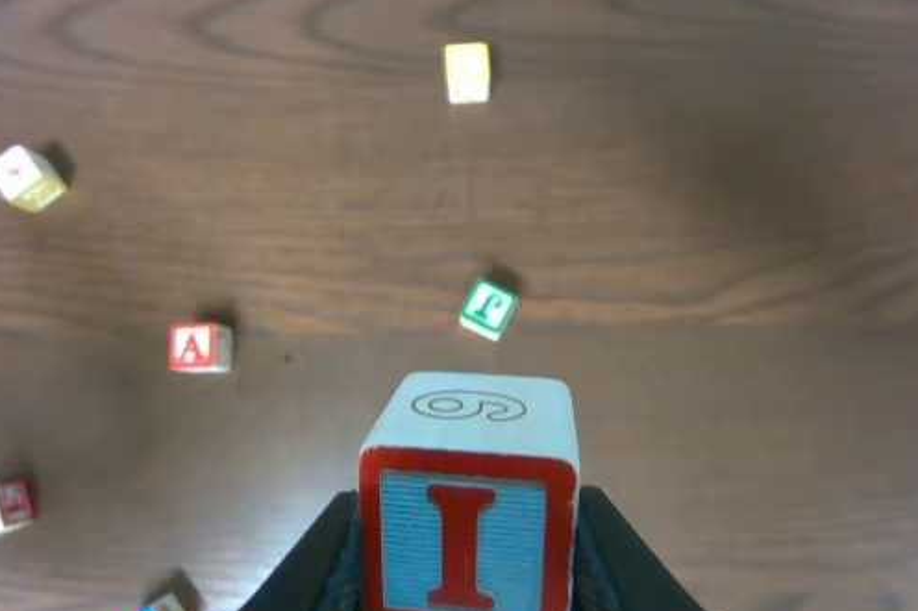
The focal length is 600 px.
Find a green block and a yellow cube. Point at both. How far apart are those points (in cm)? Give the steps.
Green block: pixel (489, 308), depth ≈ 39.8 cm
Yellow cube: pixel (469, 65), depth ≈ 42.6 cm
Gap across the image ≈ 17.3 cm
Depth gap = 42.6 - 39.8 = 2.8 cm
Distance = sqrt(gap across the image^2 + depth gap^2) = sqrt(17.3^2 + 2.8^2) = 17.5 cm
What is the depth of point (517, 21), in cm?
46.5
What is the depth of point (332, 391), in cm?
42.2
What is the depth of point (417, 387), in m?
0.104
